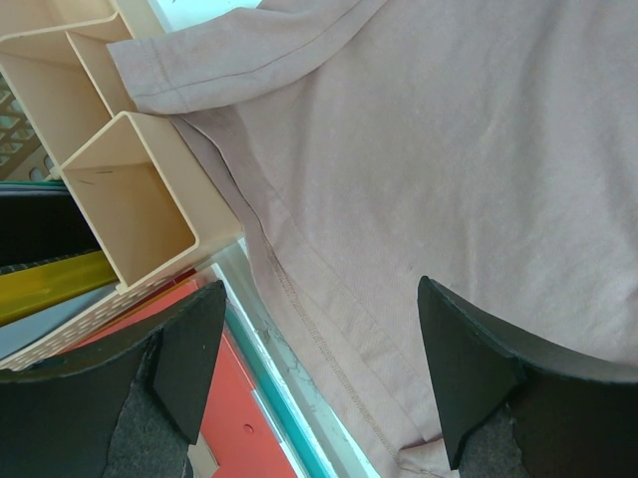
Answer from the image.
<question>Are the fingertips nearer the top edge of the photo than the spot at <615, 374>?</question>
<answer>Yes.</answer>
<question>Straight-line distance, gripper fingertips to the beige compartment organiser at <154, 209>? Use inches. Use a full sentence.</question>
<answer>The beige compartment organiser at <154, 209> lies roughly 7.2 in from the fingertips.</answer>
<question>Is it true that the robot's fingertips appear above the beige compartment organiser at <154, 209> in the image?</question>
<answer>No.</answer>
